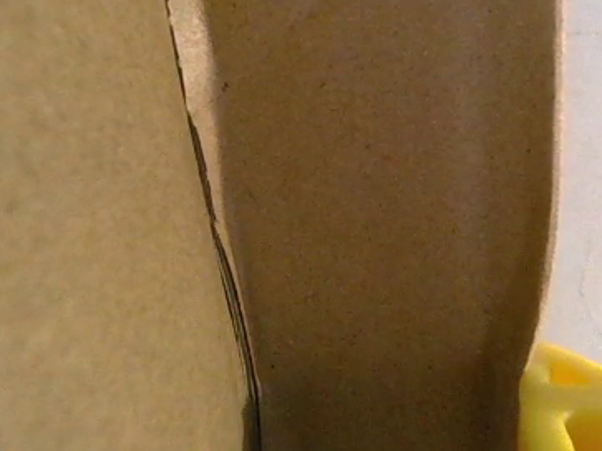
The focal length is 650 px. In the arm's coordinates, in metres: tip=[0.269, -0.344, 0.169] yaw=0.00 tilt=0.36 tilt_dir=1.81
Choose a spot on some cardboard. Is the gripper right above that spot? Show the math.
Cardboard: pixel (251, 324)
Going straight down, the gripper lands at: (371, 382)
Gap right in the image ~ -0.014 m
Gap up in the image ~ 0.012 m
Image right, in the arm's axes = (cos(yaw), sin(yaw)) = (cos(0.00), sin(0.00)) = (1.000, 0.000)
Image up, in the arm's axes = (-sin(yaw), cos(yaw)) = (0.000, 1.000)
Move = gap right * image right + gap up * image up = -0.014 * (1.000, 0.000) + 0.012 * (0.000, 1.000) = (-0.014, 0.012) m
New position = tip + move = (0.269, -0.344) + (-0.014, 0.012) = (0.255, -0.332) m
Length of the move = sqrt((-0.014)**2 + 0.012**2) = 0.018 m
Lined up (within 0.02 m)? 0.018 < 0.02, so yes
